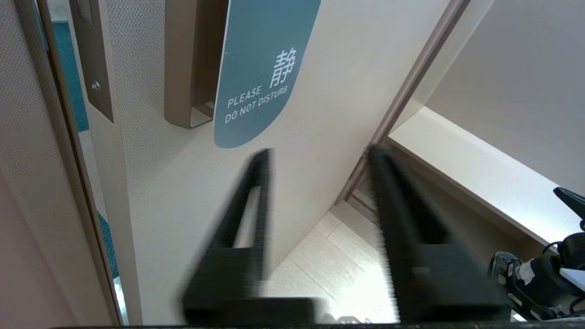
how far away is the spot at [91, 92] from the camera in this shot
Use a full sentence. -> The distance between the lens and the spot at [91, 92] is 19.1 cm.
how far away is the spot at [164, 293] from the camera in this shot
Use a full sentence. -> The distance between the lens and the spot at [164, 293] is 42.6 cm.
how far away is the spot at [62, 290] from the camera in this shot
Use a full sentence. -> The distance between the lens and the spot at [62, 290] is 34.0 cm.
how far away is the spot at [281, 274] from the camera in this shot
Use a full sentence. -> The distance between the lens and the spot at [281, 274] is 102.5 cm.
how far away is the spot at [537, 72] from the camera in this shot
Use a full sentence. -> The distance between the lens and the spot at [537, 72] is 103.6 cm.
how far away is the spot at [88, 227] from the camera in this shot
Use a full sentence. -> The distance between the lens and the spot at [88, 227] is 28.1 cm.
